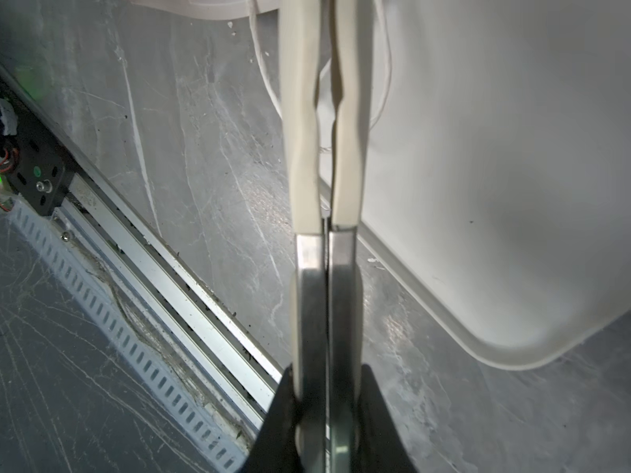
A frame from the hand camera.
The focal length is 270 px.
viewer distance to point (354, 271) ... 66 mm.
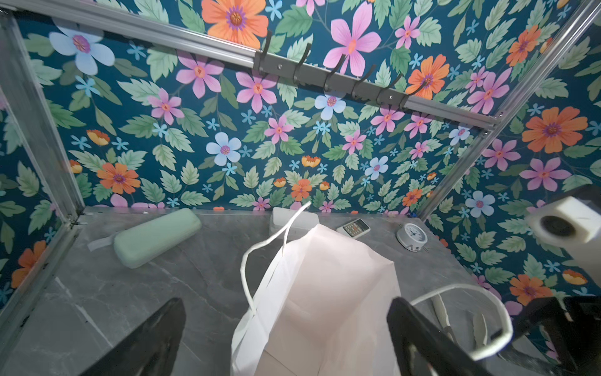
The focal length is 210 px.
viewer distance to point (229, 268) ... 499 mm.
